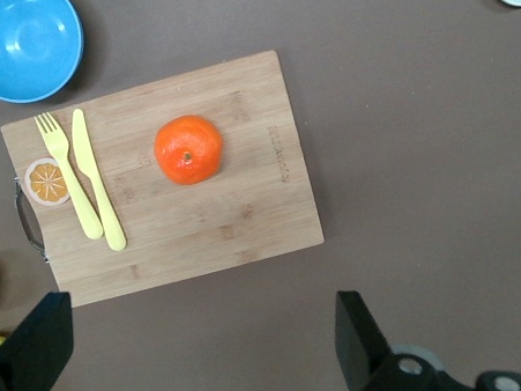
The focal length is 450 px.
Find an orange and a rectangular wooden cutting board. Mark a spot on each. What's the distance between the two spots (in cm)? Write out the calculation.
Orange: at (187, 149), depth ~ 46.9 cm
Rectangular wooden cutting board: at (251, 213), depth ~ 53.5 cm
Gap across the image ~ 10.4 cm
Depth gap = 53.5 - 46.9 = 6.6 cm
Distance = sqrt(gap across the image**2 + depth gap**2) = sqrt(10.4**2 + 6.6**2) = 12.3 cm
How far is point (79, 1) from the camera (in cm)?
50.8
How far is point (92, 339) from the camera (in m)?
0.574
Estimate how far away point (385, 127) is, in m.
0.532
